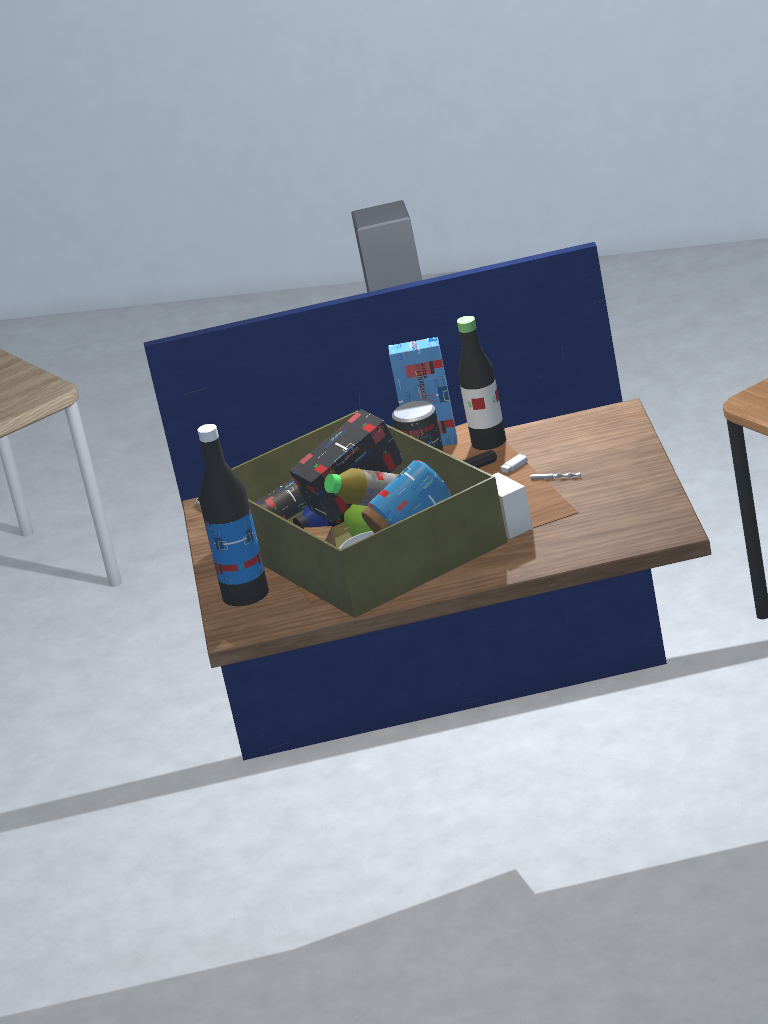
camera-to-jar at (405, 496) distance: 17.1 ft
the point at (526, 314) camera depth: 19.4 ft
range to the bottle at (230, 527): 17.0 ft
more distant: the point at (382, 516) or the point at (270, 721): the point at (270, 721)
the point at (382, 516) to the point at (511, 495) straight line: 0.7 ft
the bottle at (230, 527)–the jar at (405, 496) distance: 0.9 ft
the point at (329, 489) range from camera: 17.2 ft
